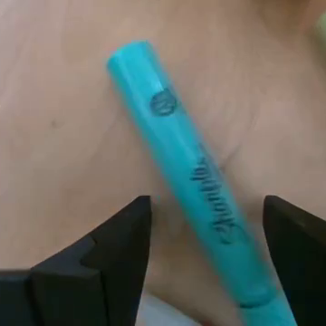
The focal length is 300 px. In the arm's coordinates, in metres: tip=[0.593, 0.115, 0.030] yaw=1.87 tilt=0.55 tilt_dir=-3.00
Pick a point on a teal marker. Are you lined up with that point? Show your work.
Teal marker: pixel (197, 185)
Where the gripper would land: (202, 213)
Offset right in the picture ≈ -0.006 m
Offset up in the picture ≈ 0.009 m
Picture right, in the arm's axes = (cos(yaw), sin(yaw)) = (cos(1.87), sin(1.87)) = (-0.295, 0.956)
Picture up, in the arm's axes = (-sin(yaw), cos(yaw)) = (-0.956, -0.295)
Move = offset right × picture right + offset up × picture up = -0.006 × (-0.295, 0.956) + 0.009 × (-0.956, -0.295) = (-0.007, -0.008) m
Goal = tip + move = (0.593, 0.115) + (-0.007, -0.008) = (0.586, 0.107) m
Length of the move = √((-0.007)² + (-0.008)²) = 0.011 m
Lined up (within 0.02 m)? 0.011 < 0.02, so yes
